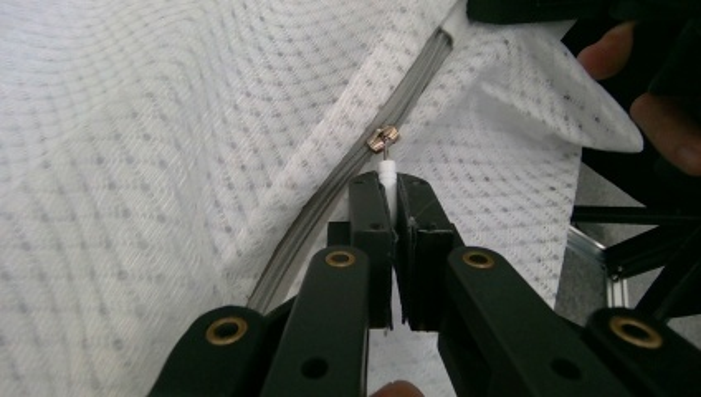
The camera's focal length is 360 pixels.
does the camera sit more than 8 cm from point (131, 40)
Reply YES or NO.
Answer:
YES.
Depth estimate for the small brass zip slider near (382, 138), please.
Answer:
About 11.2 cm.
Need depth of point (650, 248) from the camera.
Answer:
About 101.2 cm.
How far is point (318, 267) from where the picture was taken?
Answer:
About 6.9 cm.
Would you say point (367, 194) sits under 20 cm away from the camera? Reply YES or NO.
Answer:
YES.
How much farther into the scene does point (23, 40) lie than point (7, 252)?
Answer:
About 3.2 cm.
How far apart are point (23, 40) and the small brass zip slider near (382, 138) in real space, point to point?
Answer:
About 12.8 cm.
